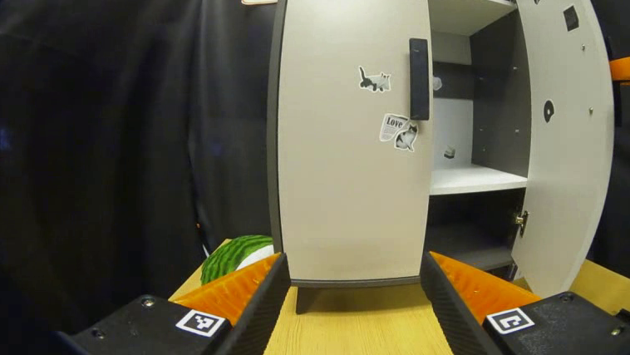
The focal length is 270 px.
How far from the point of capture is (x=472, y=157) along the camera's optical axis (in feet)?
2.179

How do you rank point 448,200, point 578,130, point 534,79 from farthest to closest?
point 448,200
point 534,79
point 578,130

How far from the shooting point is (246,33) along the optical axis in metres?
0.746

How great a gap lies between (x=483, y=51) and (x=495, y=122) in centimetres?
22.8

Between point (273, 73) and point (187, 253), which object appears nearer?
point (273, 73)

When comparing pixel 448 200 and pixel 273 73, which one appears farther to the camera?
pixel 448 200

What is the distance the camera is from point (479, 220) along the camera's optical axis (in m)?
0.656

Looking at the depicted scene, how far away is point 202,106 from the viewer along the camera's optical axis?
2.686ft

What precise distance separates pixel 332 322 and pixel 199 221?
663 millimetres

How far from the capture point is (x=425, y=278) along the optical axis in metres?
0.136

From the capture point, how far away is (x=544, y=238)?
1.197 ft

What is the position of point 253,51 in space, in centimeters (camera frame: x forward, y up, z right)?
(76.3, 45.6, -21.8)

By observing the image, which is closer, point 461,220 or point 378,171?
point 378,171

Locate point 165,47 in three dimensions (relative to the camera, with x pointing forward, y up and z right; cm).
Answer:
(64.3, 42.7, -48.9)

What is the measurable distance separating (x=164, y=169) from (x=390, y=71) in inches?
28.74

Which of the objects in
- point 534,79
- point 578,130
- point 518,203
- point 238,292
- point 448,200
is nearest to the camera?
point 238,292

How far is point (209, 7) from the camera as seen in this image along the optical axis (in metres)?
0.724

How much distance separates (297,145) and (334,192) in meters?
0.104

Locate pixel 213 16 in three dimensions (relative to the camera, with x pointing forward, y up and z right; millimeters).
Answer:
(733, 623, -393)

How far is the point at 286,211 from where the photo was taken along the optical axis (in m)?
0.438

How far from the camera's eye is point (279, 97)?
38.9 cm

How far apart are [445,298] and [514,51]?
60.5 cm

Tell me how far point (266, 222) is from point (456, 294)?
0.873 meters
